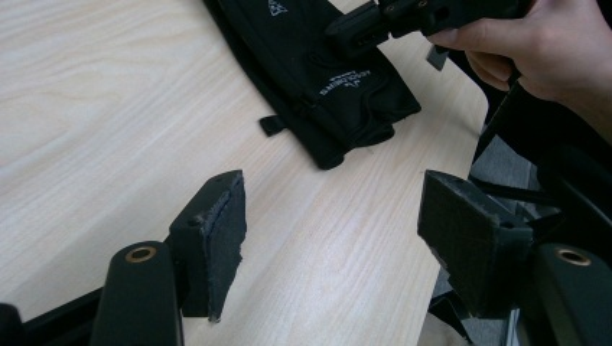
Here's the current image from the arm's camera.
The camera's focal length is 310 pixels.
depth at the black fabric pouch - 22.3 cm.
